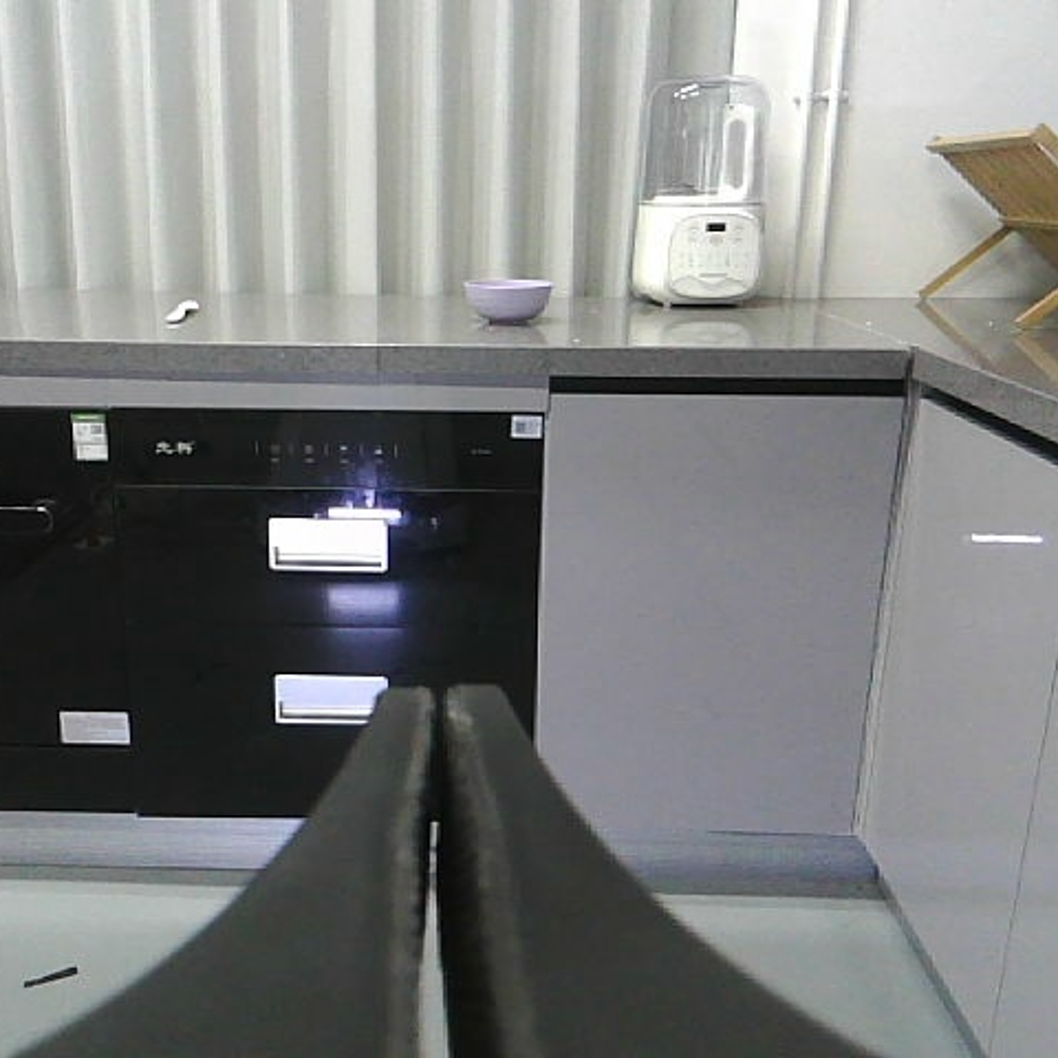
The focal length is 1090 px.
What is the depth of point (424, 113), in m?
1.938
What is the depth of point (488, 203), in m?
1.995
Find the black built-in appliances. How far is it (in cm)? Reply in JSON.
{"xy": [135, 596], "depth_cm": 155.6}
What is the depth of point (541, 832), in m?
0.086
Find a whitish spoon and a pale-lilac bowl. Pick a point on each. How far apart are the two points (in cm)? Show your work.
Whitish spoon: at (184, 311), depth: about 168.4 cm
Pale-lilac bowl: at (508, 296), depth: about 157.8 cm
Gap across the image: about 49.0 cm
Depth gap = 168.4 - 157.8 = 10.6 cm
Total distance = sqrt(gap across the image^2 + depth gap^2) = sqrt(49.0^2 + 10.6^2) = 50.1 cm
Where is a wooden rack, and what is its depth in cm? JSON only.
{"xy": [1039, 210], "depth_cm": 172.0}
